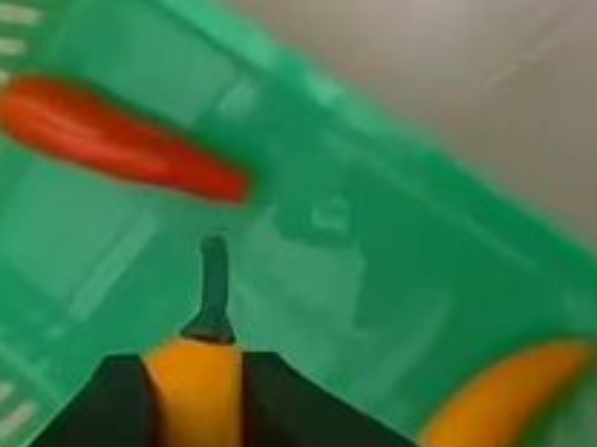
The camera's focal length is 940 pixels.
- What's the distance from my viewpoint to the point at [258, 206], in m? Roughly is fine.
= 0.19
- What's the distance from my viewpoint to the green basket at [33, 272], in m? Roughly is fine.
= 0.20
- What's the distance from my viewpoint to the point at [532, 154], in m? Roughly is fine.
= 0.18
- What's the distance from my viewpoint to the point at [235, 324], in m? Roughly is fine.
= 0.20
